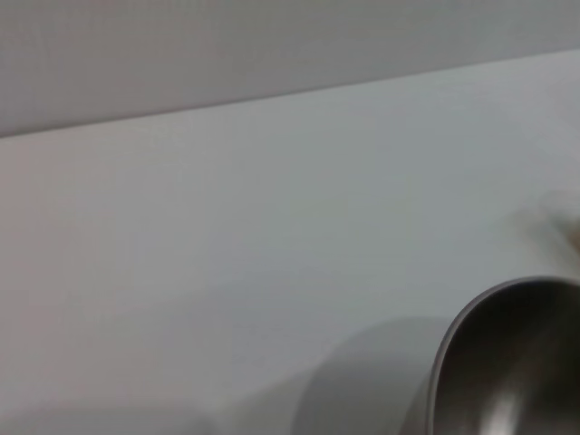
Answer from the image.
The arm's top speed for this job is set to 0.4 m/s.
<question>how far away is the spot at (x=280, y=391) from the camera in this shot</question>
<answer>about 32 cm</answer>
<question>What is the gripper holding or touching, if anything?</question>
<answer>No gripper fingers are visible, so the photo doesn't show it holding or touching anything.</answer>
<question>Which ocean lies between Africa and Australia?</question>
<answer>The Indian Ocean</answer>
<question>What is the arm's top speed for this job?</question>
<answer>The arm's top speed is 0.4 m/s.</answer>
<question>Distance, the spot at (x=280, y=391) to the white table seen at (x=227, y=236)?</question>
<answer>about 11 cm</answer>
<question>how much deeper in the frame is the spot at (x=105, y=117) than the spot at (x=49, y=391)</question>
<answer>about 13 cm</answer>
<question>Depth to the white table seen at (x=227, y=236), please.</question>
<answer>about 38 cm</answer>
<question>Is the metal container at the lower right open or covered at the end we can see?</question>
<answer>Open, with no cover</answer>
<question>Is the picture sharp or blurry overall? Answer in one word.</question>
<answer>Blurry</answer>
